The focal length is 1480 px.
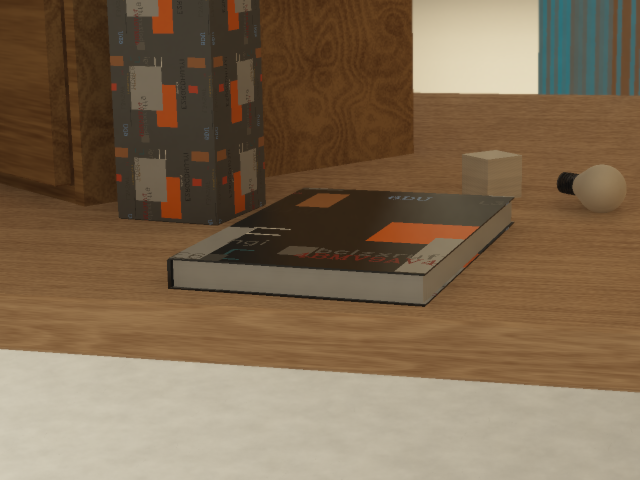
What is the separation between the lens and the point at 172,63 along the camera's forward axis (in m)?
0.90

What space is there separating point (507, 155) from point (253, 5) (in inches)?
7.61

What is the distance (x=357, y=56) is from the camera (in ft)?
3.64

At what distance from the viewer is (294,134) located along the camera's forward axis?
1082mm

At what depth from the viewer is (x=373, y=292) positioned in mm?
724

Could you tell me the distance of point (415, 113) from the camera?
1.39 m

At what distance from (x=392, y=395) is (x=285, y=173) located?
5.662ft

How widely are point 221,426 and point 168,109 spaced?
5.794ft

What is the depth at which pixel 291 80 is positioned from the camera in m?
1.07

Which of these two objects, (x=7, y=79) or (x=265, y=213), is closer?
(x=265, y=213)

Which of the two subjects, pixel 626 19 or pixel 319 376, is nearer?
pixel 319 376

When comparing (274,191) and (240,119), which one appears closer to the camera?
(240,119)

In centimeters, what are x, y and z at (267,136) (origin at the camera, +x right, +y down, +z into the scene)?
(-3.8, -7.5, 106.7)

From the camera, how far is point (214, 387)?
9.309 feet

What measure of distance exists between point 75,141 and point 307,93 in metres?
0.19

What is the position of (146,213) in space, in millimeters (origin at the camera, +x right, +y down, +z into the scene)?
(-109, -17, 928)

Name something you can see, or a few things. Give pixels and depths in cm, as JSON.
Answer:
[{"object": "book", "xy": [346, 246], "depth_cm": 77.3}]

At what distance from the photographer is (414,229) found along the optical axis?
31.87 inches
